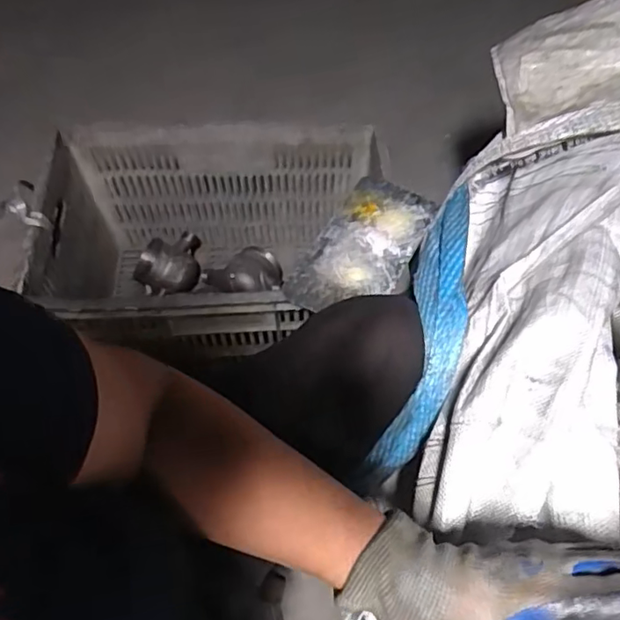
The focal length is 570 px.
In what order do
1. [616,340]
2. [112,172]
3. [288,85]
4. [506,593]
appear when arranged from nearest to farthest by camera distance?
[506,593] < [616,340] < [112,172] < [288,85]

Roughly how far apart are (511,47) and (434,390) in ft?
1.375

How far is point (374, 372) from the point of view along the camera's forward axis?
43.8cm

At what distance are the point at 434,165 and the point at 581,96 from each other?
0.611 meters

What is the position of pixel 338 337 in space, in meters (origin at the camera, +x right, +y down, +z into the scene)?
(0.024, 0.023, 0.444)

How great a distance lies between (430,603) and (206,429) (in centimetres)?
15.5

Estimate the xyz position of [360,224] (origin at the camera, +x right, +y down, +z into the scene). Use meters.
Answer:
(0.069, -0.107, 0.737)

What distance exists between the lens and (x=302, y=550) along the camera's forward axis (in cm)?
29.2

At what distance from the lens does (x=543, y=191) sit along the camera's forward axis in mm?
553

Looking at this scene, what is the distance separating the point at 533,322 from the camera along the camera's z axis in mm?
408

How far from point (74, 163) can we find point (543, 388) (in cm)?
75.6

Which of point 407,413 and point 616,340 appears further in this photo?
point 616,340

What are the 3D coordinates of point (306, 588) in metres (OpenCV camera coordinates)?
(-0.002, 0.385, 0.753)

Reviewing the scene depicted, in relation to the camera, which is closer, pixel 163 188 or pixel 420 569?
pixel 420 569

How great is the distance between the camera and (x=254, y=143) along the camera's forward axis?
86.1cm

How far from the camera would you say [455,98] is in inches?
48.15

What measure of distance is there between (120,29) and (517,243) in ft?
2.716

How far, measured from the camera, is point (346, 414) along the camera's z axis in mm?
440

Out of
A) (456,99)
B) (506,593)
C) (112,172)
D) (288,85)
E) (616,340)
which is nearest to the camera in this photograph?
(506,593)

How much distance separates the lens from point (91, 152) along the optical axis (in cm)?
87.3

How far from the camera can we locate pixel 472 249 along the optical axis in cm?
66.4

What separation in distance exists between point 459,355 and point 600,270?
0.430ft

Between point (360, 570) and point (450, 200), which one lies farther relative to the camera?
point (450, 200)
